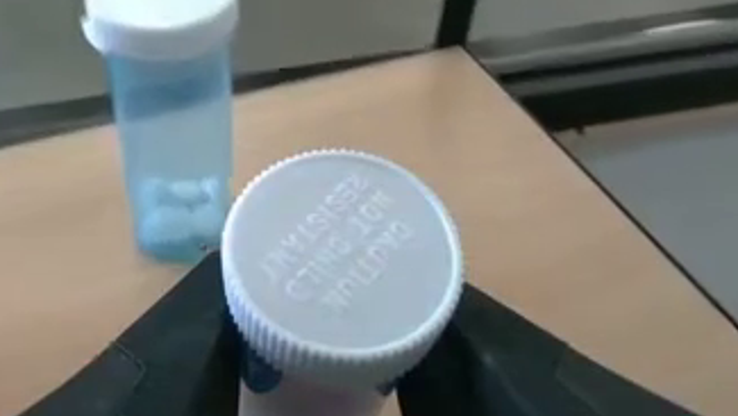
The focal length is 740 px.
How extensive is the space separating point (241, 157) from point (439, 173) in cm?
5.0

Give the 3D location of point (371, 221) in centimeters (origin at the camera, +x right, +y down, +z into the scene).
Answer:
(0.0, 0.1, 8.6)

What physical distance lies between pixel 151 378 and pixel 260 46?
1.708m

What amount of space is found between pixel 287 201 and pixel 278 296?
0.50 inches

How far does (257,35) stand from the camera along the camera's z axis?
174.7 centimetres

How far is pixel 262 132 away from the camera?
0.637ft

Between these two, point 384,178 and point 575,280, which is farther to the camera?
point 575,280

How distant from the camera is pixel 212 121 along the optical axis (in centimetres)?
13.8

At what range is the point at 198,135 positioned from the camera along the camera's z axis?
138 mm

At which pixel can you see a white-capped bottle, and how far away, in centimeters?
(339, 269), 8.1 centimeters

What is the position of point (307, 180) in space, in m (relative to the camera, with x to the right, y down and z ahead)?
(-0.008, -0.003, 0.088)

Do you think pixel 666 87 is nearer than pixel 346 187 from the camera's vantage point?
No

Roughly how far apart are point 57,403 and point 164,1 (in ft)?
0.268

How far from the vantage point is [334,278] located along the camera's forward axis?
0.265 feet

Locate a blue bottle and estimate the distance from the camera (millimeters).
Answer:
[169, 114], 132 millimeters

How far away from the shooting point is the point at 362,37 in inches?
70.06

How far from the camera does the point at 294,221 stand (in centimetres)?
8.4

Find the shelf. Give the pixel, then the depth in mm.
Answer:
(28, 276), 154 mm

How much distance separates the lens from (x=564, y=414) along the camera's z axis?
66 millimetres

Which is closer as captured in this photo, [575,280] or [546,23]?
[575,280]
